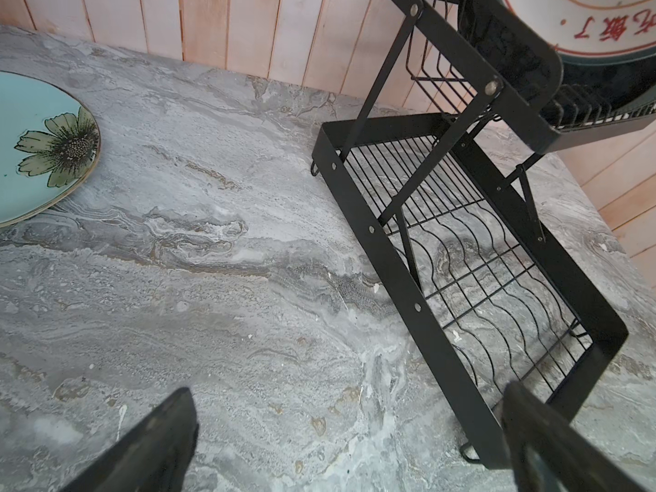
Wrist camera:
Compared with the jaws, is the dish rack near (504, 313) on the left or the right?

My answer: right.

Where's the plate near (6, 135) relative to the claw, left or right?

Left.

If the gripper moves 20cm in the direction it points, is it still short of the plate near (6, 135), or not? Yes or no?

Yes.

From the tips of the fingers, how far forward along the approach axis is the dish rack near (504, 313)?

It's 27.9cm.

